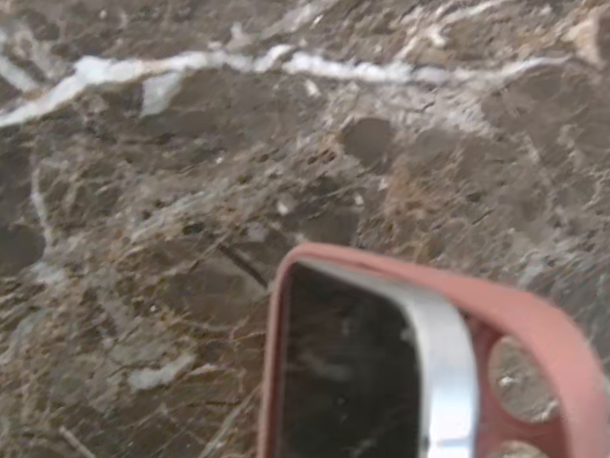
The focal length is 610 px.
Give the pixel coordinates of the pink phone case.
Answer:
[579, 384]

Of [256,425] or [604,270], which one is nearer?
[256,425]

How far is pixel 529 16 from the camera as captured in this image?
19.1 centimetres

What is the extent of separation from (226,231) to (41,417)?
5.9 cm

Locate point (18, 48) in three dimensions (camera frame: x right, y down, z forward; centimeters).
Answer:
(-7.1, -4.3, 16.4)

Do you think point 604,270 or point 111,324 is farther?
point 604,270

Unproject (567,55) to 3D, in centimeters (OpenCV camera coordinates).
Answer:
(8.7, -5.4, 19.1)

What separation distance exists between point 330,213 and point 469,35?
0.232 feet

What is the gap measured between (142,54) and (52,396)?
83 mm

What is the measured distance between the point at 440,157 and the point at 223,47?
6.9cm

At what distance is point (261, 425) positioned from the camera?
16.1cm

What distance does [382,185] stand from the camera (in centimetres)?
17.5

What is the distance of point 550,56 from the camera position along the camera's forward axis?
7.50 inches

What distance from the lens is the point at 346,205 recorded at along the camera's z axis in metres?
0.173

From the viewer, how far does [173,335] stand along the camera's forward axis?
0.161m

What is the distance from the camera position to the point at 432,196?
17.8cm

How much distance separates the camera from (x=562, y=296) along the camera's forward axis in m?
0.181
